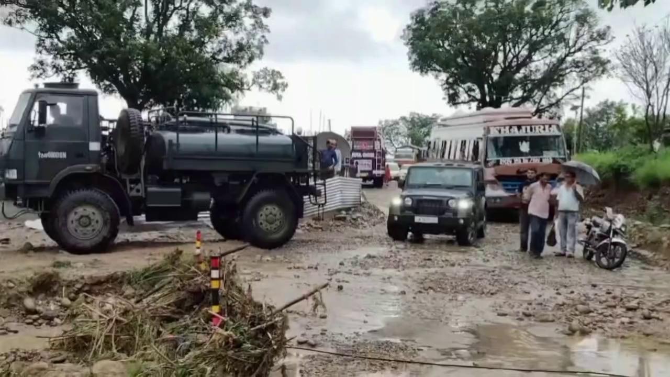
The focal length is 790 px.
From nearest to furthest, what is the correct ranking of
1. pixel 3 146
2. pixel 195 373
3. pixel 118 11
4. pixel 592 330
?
1. pixel 195 373
2. pixel 592 330
3. pixel 3 146
4. pixel 118 11

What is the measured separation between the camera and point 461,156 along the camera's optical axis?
2391cm

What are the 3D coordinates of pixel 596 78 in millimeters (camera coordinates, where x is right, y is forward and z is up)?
(13740, 41719, 5763)

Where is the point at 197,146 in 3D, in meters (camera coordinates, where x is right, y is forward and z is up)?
(-2.37, 13.69, 0.73)

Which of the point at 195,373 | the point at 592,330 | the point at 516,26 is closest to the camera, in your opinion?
the point at 195,373

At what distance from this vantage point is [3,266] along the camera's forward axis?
11.3 metres

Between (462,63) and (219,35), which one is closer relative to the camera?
(219,35)

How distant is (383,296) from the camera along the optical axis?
10445 mm

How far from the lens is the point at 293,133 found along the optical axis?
1471 cm

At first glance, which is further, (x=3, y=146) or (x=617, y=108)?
(x=617, y=108)

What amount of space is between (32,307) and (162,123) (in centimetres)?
580

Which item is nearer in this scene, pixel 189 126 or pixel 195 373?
pixel 195 373

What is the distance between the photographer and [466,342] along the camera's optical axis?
26.5 feet

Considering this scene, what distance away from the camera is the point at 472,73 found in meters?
41.1

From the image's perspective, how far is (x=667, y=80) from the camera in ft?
91.5

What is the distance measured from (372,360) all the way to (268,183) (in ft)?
25.4

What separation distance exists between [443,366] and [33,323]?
4.44 metres

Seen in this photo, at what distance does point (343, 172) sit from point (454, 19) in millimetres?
19764

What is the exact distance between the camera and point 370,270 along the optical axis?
1239 centimetres

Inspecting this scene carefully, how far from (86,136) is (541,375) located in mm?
8831

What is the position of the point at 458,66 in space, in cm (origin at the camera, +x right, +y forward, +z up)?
(639, 4097, 631)

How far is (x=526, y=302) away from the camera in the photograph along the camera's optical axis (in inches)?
400

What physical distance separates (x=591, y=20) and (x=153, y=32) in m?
24.6
